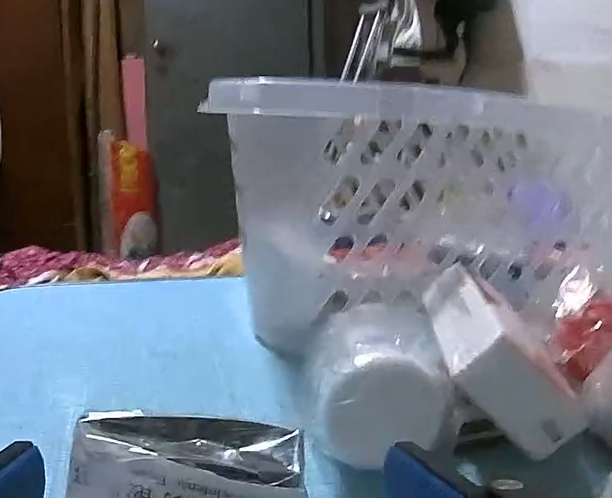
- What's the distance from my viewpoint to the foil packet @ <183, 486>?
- 146 mm
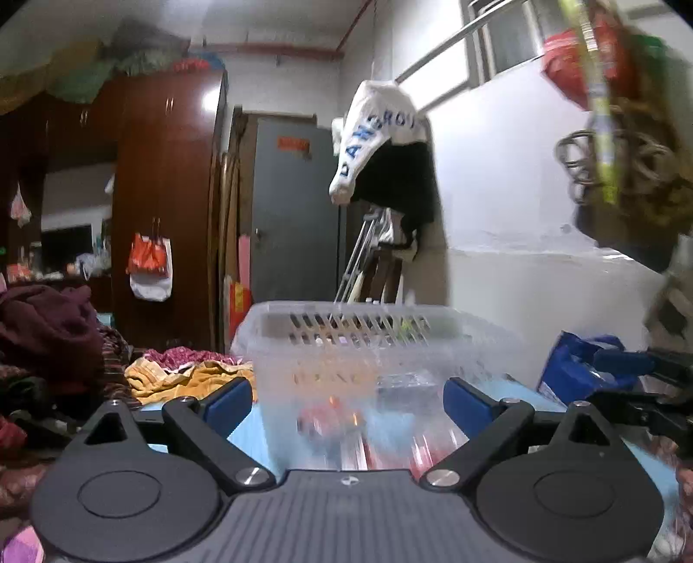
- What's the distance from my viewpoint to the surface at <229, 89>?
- 2404 mm
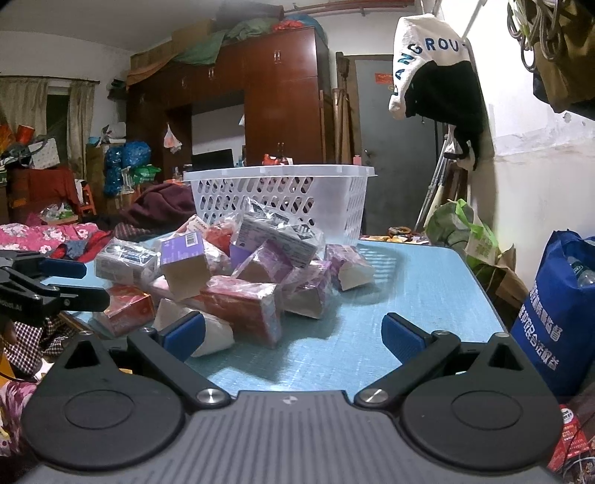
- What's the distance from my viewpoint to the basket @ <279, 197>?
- 353 mm
